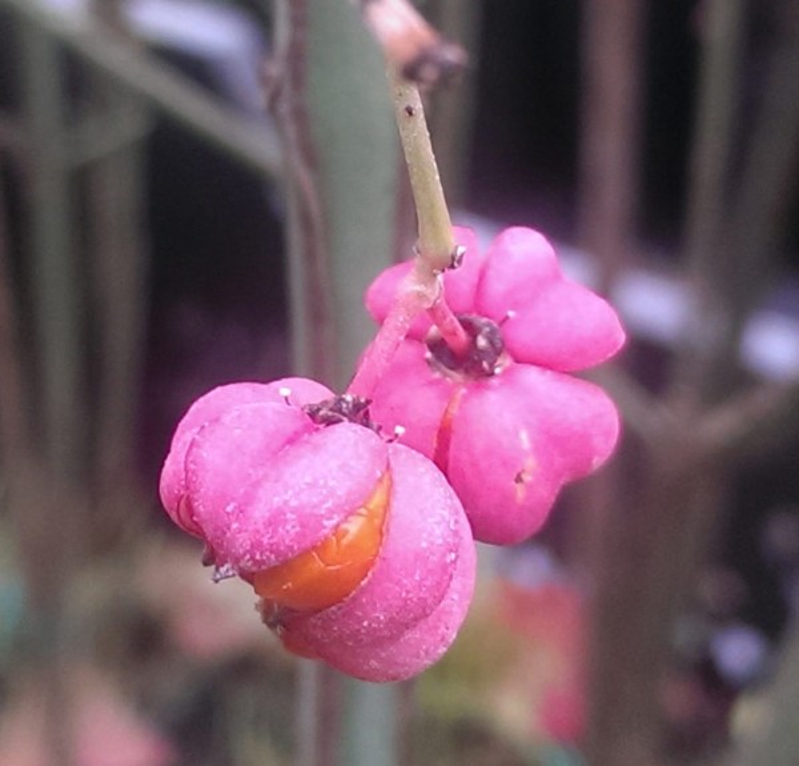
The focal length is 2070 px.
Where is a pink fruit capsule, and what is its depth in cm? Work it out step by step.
Position in the image: (505, 383)
Opposite edges: (502, 233), (508, 542)
Size in pixels = sqrt((508 - 502)^2 + (542 - 233)^2) = 309 px
Physical size ≈ 1.3 cm
Depth = focal length * physical size / size in pixels = 2070 * 1.3 / 309 = 8.7 cm
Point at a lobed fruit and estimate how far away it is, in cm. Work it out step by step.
Position in the image: (324, 525)
Opposite edges: (191, 408), (452, 640)
Size in pixels = sqrt((452 - 191)^2 + (640 - 408)^2) = 349 px
Physical size ≈ 1.3 cm
Depth = focal length * physical size / size in pixels = 2070 * 1.3 / 349 = 7.7 cm
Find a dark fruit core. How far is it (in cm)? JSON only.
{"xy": [477, 352], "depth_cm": 8.5}
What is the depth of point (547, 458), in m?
0.085
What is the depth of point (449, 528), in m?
0.076
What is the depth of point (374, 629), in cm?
7.7
